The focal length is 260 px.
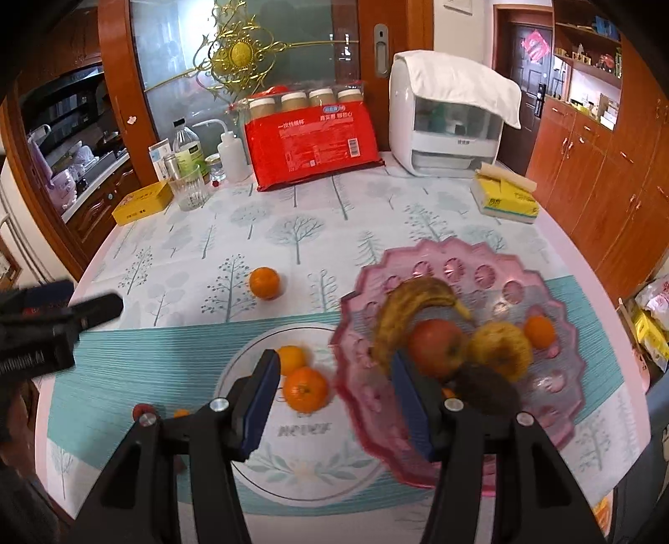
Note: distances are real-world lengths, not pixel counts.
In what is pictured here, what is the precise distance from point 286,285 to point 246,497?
265 mm

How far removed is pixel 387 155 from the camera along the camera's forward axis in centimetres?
60.4

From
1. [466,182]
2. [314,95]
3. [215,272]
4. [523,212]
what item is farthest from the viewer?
[466,182]

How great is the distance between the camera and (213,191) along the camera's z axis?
541 mm

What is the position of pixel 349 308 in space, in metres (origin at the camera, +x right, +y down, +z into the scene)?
(0.013, 0.019, 0.231)

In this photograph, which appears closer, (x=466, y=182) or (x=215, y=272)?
(x=215, y=272)

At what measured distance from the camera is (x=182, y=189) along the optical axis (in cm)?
45.7

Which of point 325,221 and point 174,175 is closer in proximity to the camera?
point 325,221

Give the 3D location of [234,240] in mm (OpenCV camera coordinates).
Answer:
(-172, -81, 408)

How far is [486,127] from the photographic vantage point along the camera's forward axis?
0.421 metres

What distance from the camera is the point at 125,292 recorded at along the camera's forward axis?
349 mm

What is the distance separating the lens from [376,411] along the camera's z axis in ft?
0.609

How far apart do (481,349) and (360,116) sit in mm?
510

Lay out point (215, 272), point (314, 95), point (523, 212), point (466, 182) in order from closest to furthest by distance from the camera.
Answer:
1. point (215, 272)
2. point (523, 212)
3. point (314, 95)
4. point (466, 182)

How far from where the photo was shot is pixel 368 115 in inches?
18.87

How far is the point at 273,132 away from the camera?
429mm

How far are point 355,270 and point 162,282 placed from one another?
12.47 inches

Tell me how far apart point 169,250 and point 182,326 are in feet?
0.635

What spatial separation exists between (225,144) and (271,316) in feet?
1.453

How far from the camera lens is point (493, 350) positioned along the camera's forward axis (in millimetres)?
202

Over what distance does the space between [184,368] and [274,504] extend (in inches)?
7.49

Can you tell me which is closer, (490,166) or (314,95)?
(490,166)

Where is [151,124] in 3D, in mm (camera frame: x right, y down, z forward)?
(-524, -467, 474)
